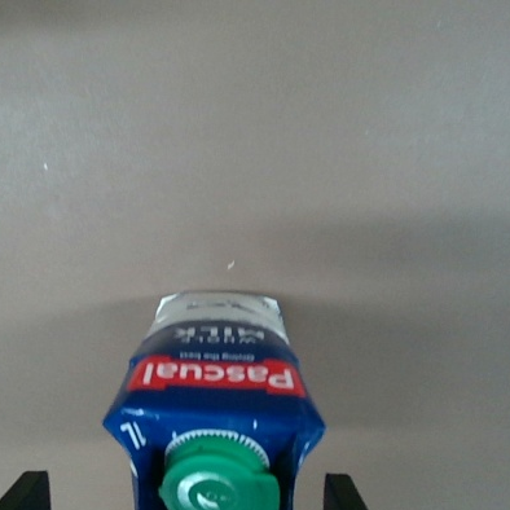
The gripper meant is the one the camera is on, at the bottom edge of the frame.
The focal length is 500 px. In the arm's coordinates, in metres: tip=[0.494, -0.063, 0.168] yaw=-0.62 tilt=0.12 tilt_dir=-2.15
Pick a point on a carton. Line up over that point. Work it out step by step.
Carton: pixel (215, 376)
Where the gripper would land: (186, 505)
Error right in the image: about 0.011 m
Error up in the image: about 0.043 m
Image right, in the arm's axes = (cos(yaw), sin(yaw)) = (cos(-0.62), sin(-0.62)) = (0.814, -0.581)
Image up, in the arm's axes = (-sin(yaw), cos(yaw)) = (0.581, 0.814)
Move = error right * image right + error up * image up = 0.011 * (0.814, -0.581) + 0.043 * (0.581, 0.814) = (0.034, 0.029) m
Target = tip + move = (0.494, -0.063) + (0.034, 0.029) = (0.528, -0.034) m
Length of the move = sqrt(0.034^2 + 0.029^2) = 0.045 m
Lined up before moving (within 0.02 m)? 0.045 >= 0.02, so no
